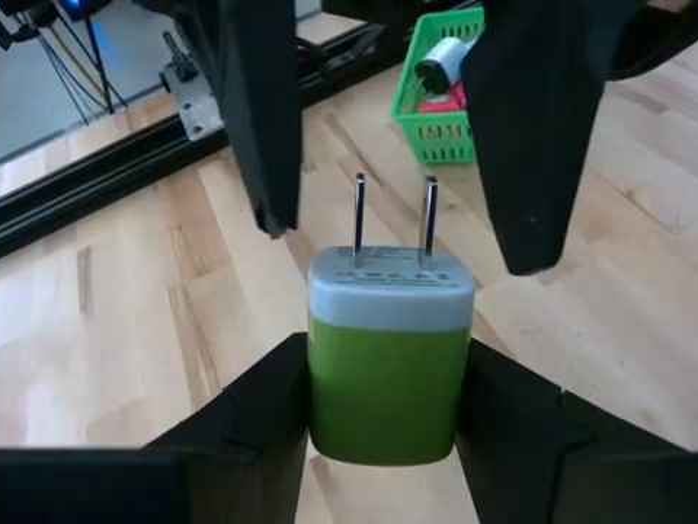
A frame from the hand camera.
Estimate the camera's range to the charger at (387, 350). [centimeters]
7.8
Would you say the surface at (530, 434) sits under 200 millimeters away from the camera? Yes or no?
yes
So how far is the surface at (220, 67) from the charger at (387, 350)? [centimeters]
5.6
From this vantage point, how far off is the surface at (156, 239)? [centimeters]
41.1
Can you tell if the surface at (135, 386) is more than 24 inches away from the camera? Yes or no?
no
